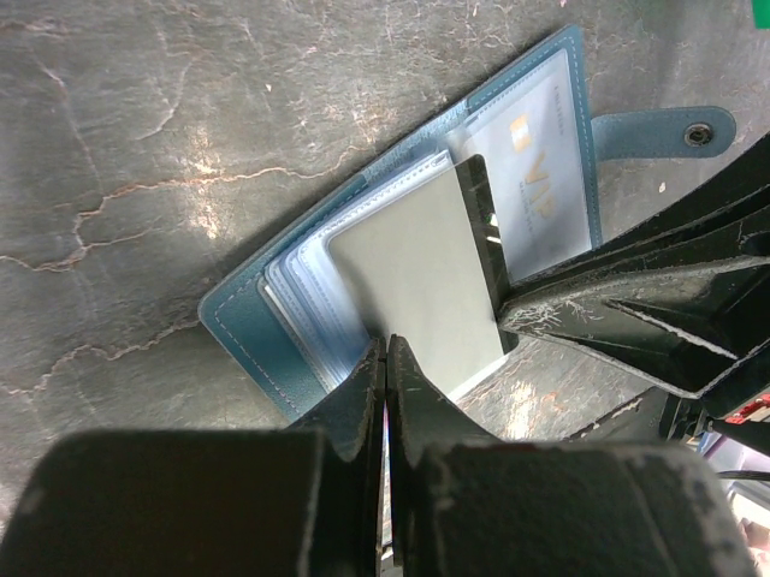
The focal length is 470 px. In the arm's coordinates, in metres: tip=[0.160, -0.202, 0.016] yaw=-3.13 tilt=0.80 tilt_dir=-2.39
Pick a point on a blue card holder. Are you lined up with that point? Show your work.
Blue card holder: at (238, 313)
Where the gripper would land if lowered straight down: (364, 338)
Offset right in the image ≈ -0.043 m
Offset up in the image ≈ 0.022 m
Image right, in the arm's axes = (cos(yaw), sin(yaw)) = (cos(-3.13), sin(-3.13)) = (-1.000, -0.012)
Image up, in the arm's axes = (-sin(yaw), cos(yaw)) = (0.012, -1.000)
Move = offset right × image right + offset up × image up = -0.043 × (-1.000, -0.012) + 0.022 × (0.012, -1.000) = (0.043, -0.021) m
New position = tip + move = (0.160, -0.202) + (0.043, -0.021) = (0.203, -0.223) m
Distance to move = √(0.043² + (-0.021)²) = 0.048 m
Lined up (within 0.02 m)? 0.048 ≥ 0.02, so no
